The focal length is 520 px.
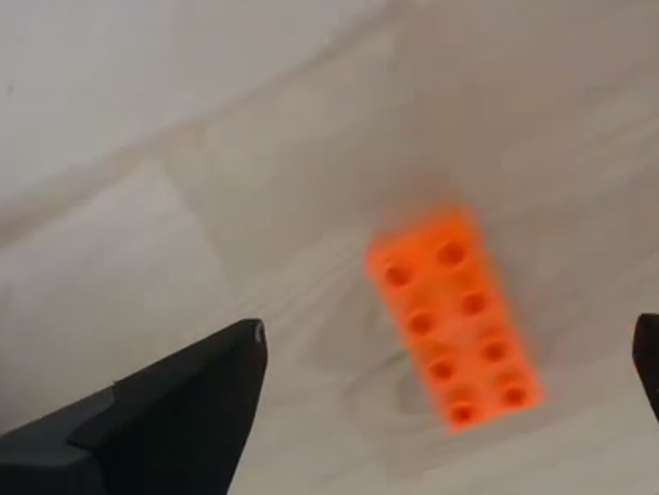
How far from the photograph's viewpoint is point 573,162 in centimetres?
14.6

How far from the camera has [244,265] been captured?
0.174 meters

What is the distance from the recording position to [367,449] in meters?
0.188

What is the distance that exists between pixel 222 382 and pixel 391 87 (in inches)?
3.86

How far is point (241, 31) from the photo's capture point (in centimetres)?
15.2

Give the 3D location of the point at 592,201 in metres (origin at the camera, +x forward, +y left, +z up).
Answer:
(0.148, -0.080, 0.014)

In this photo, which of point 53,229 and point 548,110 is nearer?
point 548,110

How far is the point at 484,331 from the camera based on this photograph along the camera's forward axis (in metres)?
0.146

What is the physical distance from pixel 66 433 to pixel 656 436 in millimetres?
184

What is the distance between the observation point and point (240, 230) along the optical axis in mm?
170

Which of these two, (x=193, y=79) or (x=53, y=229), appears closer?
(x=193, y=79)

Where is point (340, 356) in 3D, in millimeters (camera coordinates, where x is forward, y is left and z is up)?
(178, -4, -37)

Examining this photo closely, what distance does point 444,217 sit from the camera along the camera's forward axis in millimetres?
158

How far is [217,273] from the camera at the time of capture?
17.6 centimetres

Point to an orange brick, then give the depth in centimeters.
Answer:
[455, 326], 14.7 centimeters

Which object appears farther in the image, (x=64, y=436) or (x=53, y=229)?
(x=53, y=229)

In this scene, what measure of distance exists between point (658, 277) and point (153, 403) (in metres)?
0.150

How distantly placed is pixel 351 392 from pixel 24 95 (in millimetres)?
138
